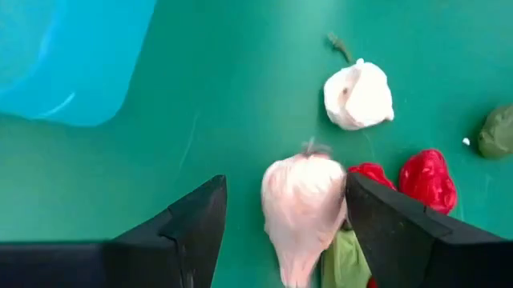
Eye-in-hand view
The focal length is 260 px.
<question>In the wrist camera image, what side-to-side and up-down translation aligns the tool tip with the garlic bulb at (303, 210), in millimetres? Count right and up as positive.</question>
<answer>(7, 0)</answer>
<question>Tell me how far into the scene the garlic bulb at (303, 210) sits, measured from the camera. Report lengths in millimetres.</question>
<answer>94</answer>
